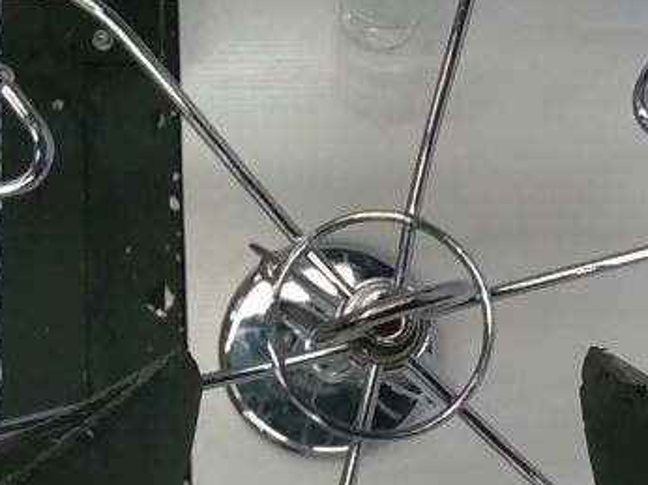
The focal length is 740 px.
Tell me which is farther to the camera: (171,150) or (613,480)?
(171,150)

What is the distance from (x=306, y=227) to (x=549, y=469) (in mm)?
236

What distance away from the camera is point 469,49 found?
20.95 inches

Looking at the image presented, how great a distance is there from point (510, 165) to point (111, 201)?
0.28m

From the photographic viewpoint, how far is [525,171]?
518mm

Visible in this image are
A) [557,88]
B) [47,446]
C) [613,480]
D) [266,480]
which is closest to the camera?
[47,446]

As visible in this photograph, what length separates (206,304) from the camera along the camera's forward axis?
0.50 metres

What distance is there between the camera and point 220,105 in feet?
1.71

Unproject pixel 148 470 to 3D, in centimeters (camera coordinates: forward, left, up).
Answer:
(12.2, 2.8, -3.7)

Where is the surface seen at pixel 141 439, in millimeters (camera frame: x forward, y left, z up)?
(119, 29, -31)

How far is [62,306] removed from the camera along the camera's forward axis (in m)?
0.49

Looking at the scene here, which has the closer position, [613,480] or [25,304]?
[613,480]

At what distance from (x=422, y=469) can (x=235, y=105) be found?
0.916 ft

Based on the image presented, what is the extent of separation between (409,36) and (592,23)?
0.463 ft

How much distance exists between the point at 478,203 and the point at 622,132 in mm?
124

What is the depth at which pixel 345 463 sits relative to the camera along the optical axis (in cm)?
47.7

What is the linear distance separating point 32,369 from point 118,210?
115 millimetres

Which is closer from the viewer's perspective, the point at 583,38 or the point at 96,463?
the point at 96,463

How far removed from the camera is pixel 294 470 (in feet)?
1.58

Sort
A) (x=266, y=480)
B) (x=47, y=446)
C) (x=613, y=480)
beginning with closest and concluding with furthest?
(x=47, y=446), (x=613, y=480), (x=266, y=480)

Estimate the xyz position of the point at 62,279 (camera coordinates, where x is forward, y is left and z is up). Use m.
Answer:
(0.494, 0.167, -0.025)

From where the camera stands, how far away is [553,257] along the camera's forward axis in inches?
20.04

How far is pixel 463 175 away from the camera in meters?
0.52
